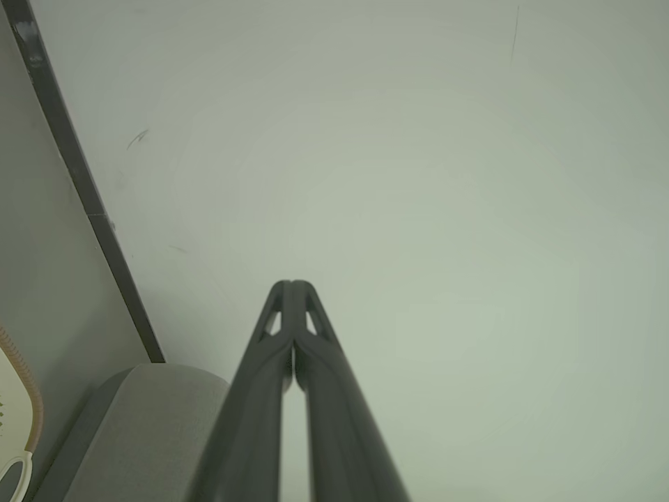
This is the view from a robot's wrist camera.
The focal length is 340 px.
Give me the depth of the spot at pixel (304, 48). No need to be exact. Roughly 41 cm
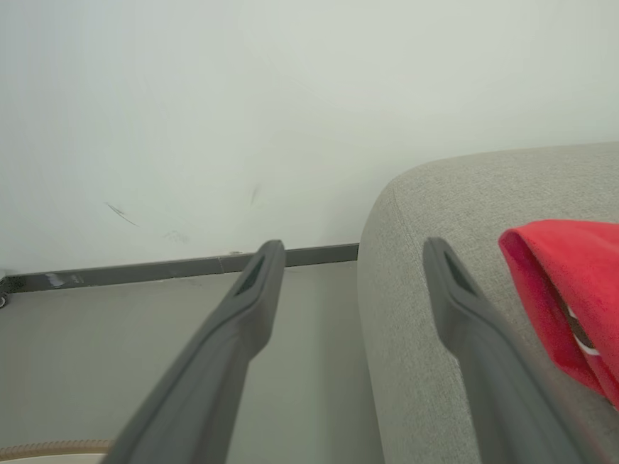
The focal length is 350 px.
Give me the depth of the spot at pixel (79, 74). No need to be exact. Roughly 62 cm
